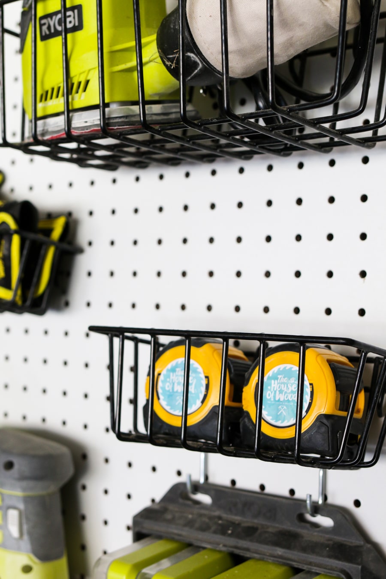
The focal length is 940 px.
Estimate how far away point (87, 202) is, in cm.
79.5
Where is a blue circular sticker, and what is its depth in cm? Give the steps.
Position in the image: (283, 395)
Opposite edges: (279, 426), (287, 363)
Span in the image = √((287 − 279)² + (426 − 363)²) = 64 px
Actual span ≈ 3.9 cm
Distance from the camera = focal length × actual span ÷ span in the image = 940 × 3.9 ÷ 64 = 57.3 cm
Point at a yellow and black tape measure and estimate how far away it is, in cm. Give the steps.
Position in the image: (315, 400)
Opposite edges: (243, 408), (364, 392)
Span in the image = √((364 − 243)² + (408 − 392)²) = 122 px
Actual span ≈ 7.5 cm
Distance from the camera = focal length × actual span ÷ span in the image = 940 × 7.5 ÷ 122 = 57.8 cm
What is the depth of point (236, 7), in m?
0.537
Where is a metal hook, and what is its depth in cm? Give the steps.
Position in the image: (321, 493)
Opposite edges: (311, 516), (326, 470)
Span in the image = √((326 − 311)² + (516 − 470)²) = 48 px
Actual span ≈ 3.3 cm
Distance from the camera = focal length × actual span ÷ span in the image = 940 × 3.3 ÷ 48 = 64.6 cm
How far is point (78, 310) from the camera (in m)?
0.795
